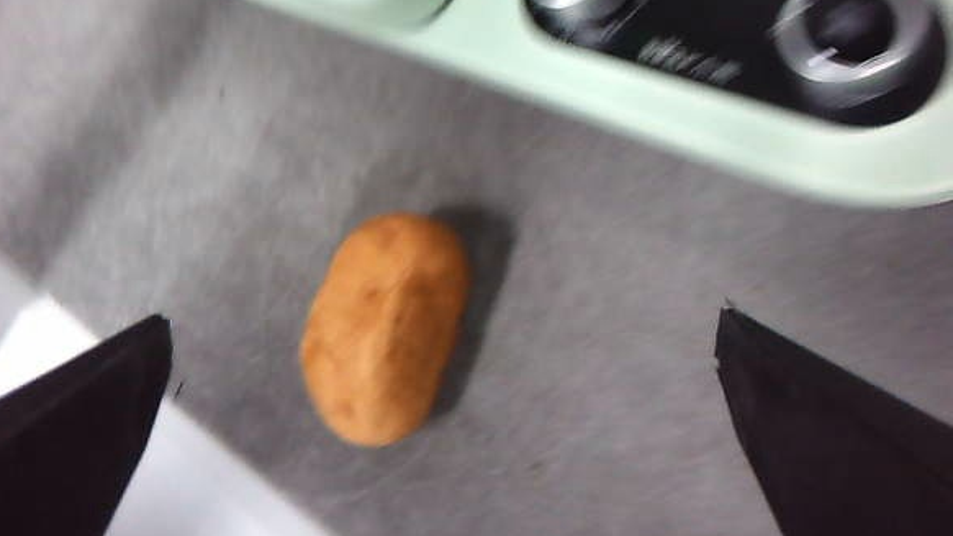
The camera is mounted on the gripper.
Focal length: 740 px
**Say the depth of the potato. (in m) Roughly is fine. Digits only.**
0.27

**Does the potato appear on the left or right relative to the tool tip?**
left

